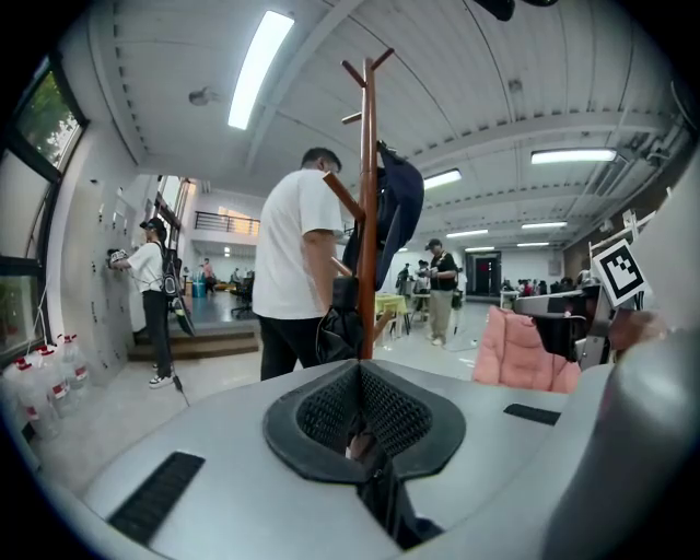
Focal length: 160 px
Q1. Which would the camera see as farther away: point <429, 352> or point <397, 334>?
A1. point <397, 334>

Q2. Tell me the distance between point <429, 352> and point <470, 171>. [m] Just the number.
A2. 3.00

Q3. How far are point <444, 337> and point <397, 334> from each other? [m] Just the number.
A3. 0.84

